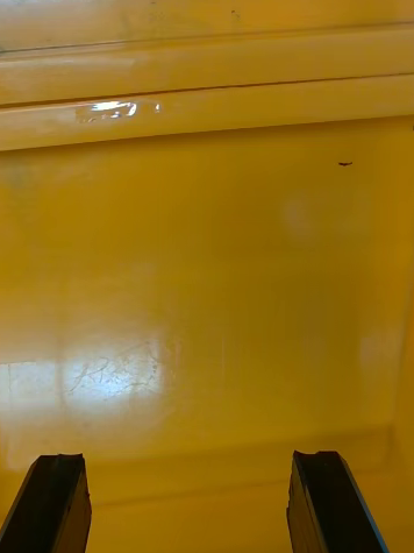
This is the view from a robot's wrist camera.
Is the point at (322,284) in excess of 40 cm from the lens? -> no
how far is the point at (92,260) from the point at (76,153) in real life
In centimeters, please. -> 6.1
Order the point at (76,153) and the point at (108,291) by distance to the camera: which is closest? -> point at (76,153)
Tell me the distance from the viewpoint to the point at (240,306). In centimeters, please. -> 28.2
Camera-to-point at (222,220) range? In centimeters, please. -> 25.6
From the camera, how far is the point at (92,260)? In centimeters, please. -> 25.8
